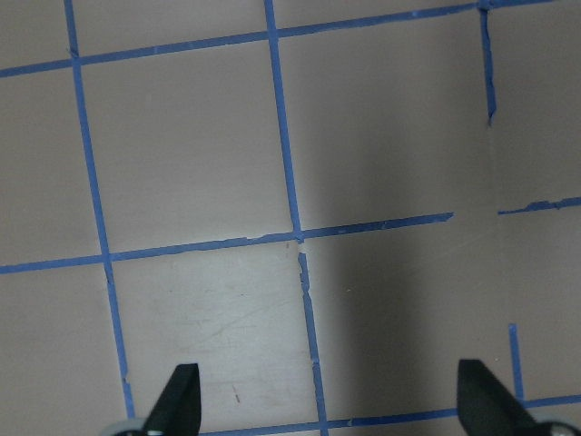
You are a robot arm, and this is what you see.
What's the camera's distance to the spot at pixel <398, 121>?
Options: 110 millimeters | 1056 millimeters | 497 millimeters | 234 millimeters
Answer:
497 millimeters
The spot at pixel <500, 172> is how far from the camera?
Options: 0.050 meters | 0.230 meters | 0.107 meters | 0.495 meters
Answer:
0.495 meters
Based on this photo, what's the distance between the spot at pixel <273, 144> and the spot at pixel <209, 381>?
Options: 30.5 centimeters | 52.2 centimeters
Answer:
30.5 centimeters
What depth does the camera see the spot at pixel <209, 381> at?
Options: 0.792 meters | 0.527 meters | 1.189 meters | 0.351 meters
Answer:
0.527 meters
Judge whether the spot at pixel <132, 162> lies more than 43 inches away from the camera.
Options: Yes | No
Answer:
No
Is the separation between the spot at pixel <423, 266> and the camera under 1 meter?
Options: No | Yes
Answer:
Yes
